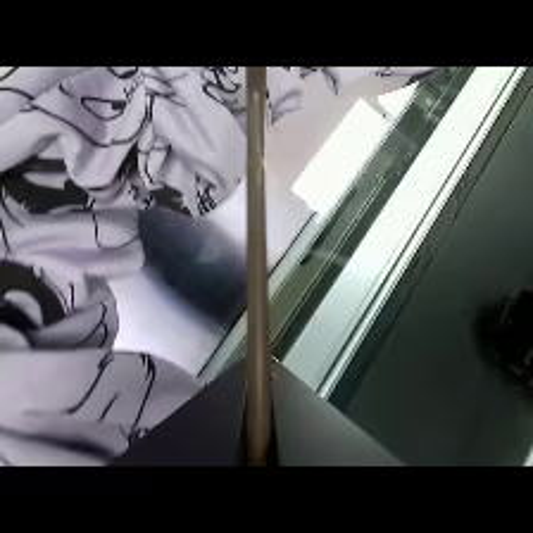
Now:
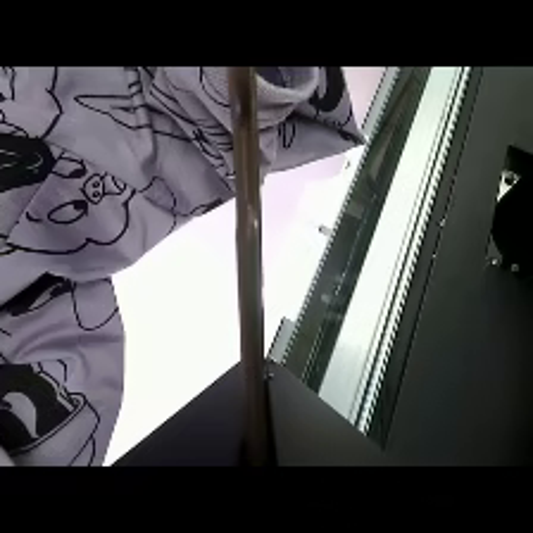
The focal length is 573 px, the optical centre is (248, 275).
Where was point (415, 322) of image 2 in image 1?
[502, 136]
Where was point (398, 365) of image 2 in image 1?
[481, 163]
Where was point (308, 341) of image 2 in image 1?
[408, 128]
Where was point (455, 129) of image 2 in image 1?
out of view
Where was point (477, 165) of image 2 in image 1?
out of view
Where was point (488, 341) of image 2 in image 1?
out of view
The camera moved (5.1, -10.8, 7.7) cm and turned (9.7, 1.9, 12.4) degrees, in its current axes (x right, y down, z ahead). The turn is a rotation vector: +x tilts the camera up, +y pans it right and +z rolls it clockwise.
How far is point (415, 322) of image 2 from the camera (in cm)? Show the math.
In image 1: (502, 136)
Lens distortion: small
With the camera's turn undone = (502, 136) rotated by (-9.7, -1.9, -12.4) degrees = (448, 190)
Parallax in y = 190 - 322 = -132 px
Pixels from centre = 190 - 275 = -85 px
Depth = (focal length * move down - pixels from centre * move ahead) / parallax = (573 * (-10.8) - (-85) * 7.7) / (-132) = (-6188.4 - (-654.5)) / (-132) = -5533.9 / (-132) = 41.9 cm
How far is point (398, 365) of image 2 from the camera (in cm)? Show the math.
In image 1: (481, 163)
Lens distortion: small
With the camera's turn undone = (481, 163) rotated by (-9.7, -1.9, -12.4) degrees = (436, 218)
Parallax in y = 218 - 365 = -147 px
Pixels from centre = 218 - 275 = -57 px
Depth = (focal length * move down - pixels from centre * move ahead) / parallax = (573 * (-10.8) - (-57) * 7.7) / (-147) = (-6188.4 - (-438.9)) / (-147) = -5749.5 / (-147) = 39.1 cm
